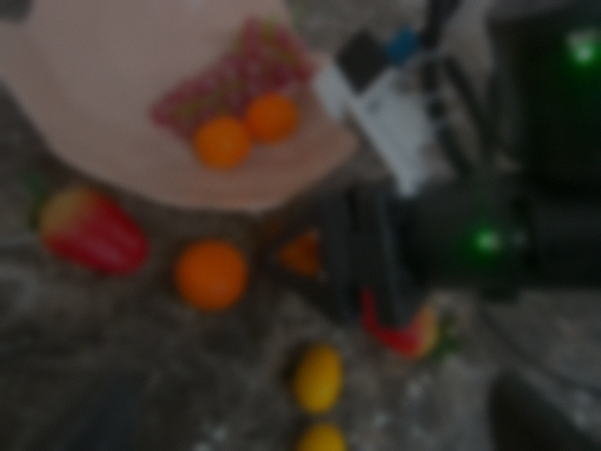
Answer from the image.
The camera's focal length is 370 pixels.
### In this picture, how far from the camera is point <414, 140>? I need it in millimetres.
192

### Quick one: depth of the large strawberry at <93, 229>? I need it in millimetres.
211

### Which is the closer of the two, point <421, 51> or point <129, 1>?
point <421, 51>

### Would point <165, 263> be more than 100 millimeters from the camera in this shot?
Yes

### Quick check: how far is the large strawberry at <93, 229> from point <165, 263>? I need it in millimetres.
49

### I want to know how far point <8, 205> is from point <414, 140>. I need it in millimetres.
244

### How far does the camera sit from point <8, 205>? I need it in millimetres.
227

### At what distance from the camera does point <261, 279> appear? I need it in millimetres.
265

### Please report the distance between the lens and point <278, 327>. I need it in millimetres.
253

